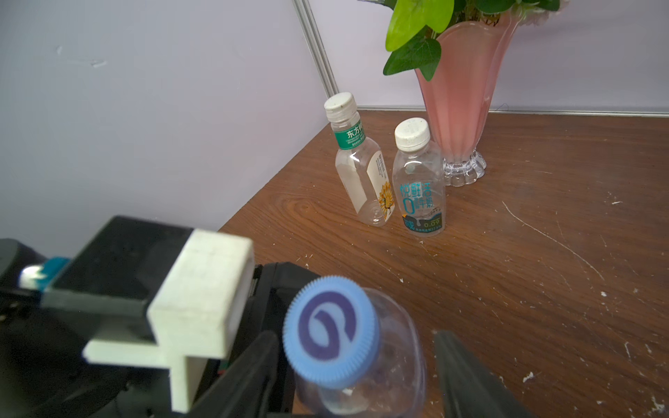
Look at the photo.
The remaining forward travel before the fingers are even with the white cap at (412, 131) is 23.2 cm.
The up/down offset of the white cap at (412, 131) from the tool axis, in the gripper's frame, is 4.2 cm up.
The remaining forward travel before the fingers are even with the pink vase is 27.2 cm.
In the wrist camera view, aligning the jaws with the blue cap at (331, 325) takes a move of 0.5 cm left and 2.5 cm up.
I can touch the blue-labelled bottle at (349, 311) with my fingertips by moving 0.1 cm right, 2.9 cm up and 1.0 cm back.
